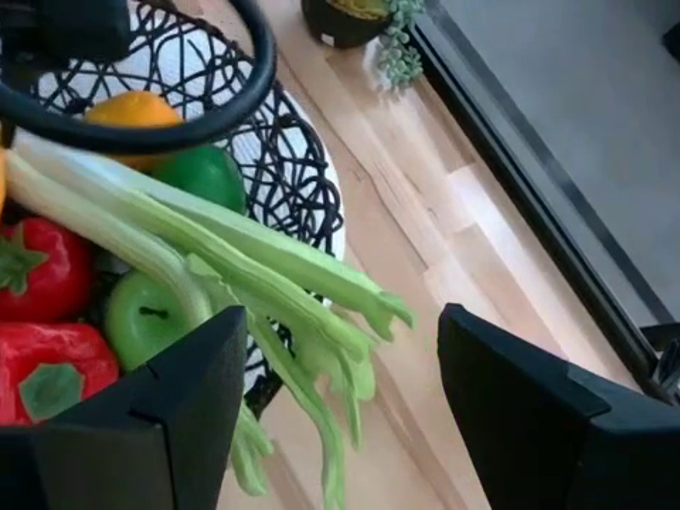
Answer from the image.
For this image, determine the depth of the surface at (x=38, y=274). Use m. -> Approximately 0.247 m.
Depth of the surface at (x=238, y=203) from the viewer? Use m. -> That's 0.318 m.
How far away does the surface at (x=376, y=97) sit from the point where this was shot? Use m. -> I'd say 0.475 m.
What is the depth value of the surface at (x=136, y=395)? Use m. -> Roughly 0.063 m from the viewpoint.
depth from camera for the surface at (x=638, y=54)
Use m. -> Approximately 2.226 m.
distance the surface at (x=38, y=274) and the surface at (x=638, y=54)
Use m. -> Somewhere around 2.686 m.
Which of these two is further from the camera: the surface at (x=512, y=337), the surface at (x=599, y=299)? -> It's the surface at (x=599, y=299).
Tell me how far it is between the surface at (x=136, y=395) and the surface at (x=512, y=337). Use m. -> Best guess: 0.067 m.
